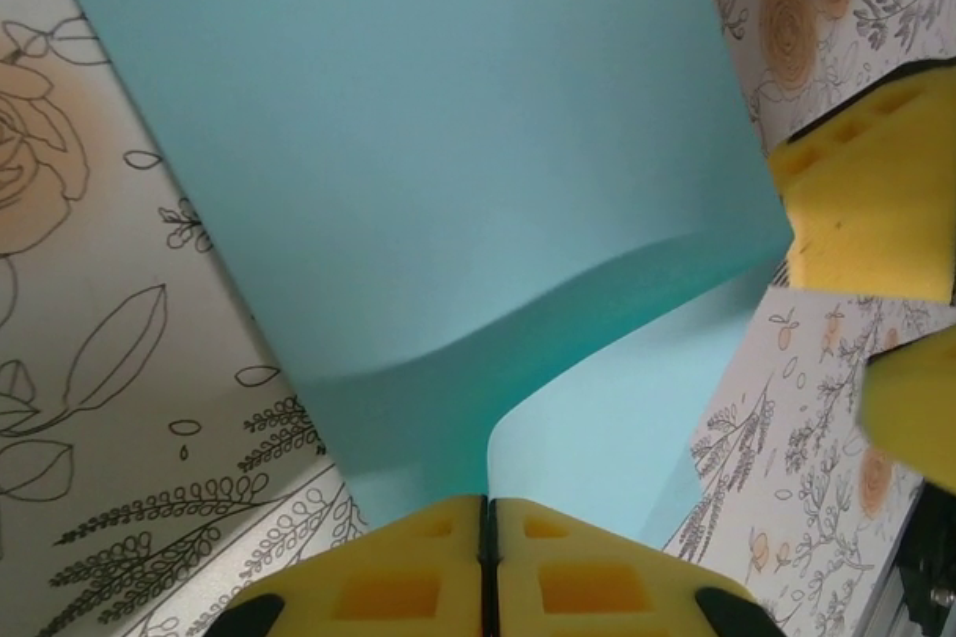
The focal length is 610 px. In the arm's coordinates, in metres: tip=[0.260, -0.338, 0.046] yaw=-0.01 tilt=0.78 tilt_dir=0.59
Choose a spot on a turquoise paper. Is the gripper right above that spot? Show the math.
Turquoise paper: pixel (459, 147)
Spot straight below the gripper: (401, 482)
Error right in the image ~ 0.009 m
Error up in the image ~ 0.061 m
Image right, in the arm's axes = (cos(yaw), sin(yaw)) = (cos(-0.01), sin(-0.01)) = (1.000, -0.010)
Image up, in the arm's axes = (-sin(yaw), cos(yaw)) = (0.010, 1.000)
Move = error right * image right + error up * image up = 0.009 * (1.000, -0.010) + 0.061 * (0.010, 1.000) = (0.010, 0.061) m
New position = tip + move = (0.260, -0.338) + (0.010, 0.061) = (0.270, -0.277) m
Length of the move = sqrt(0.010**2 + 0.061**2) = 0.062 m
Lined up (within 0.02 m)? 0.062 >= 0.02, so no
